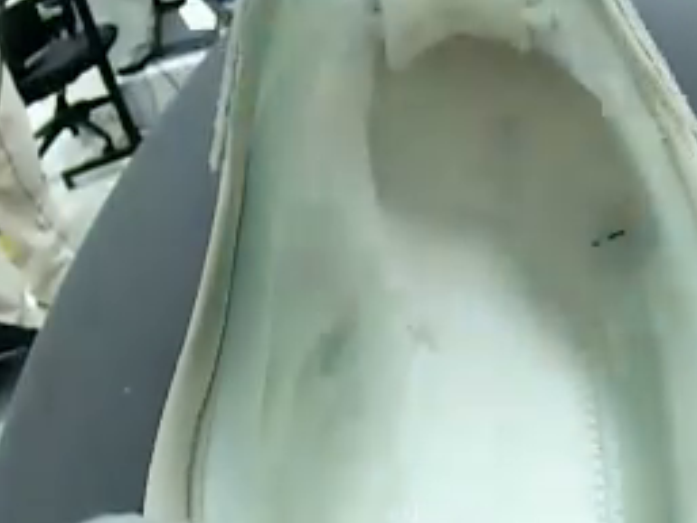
Q: Distance of pixel [109, 126] from the lens? Report lengths in m.
A: 2.08m, roughly.
Q: Compare pixel [88, 58] with pixel [28, 494]: which one is closer to the camera?
A: Pixel [28, 494] sits closer.
Q: Between pixel [109, 126] and pixel [47, 218], how far is it? Report lengths in m.
A: roughly 0.83m
Q: Pixel [47, 218] farther than pixel [101, 505] by? Report lengths in m.
A: Depth difference is 1.22m.
Q: At what distance from the camera does pixel [28, 242] appear? Report lengths in m.
A: Pixel [28, 242] sits about 1.32m away.
Q: Please estimate how far pixel [88, 58] lies from pixel [101, 505]. Report lengths in m.
A: Close to 2.07m.
Q: Find the depth of pixel [692, 96]. Report lengths in m.
A: I'd say 0.25m.
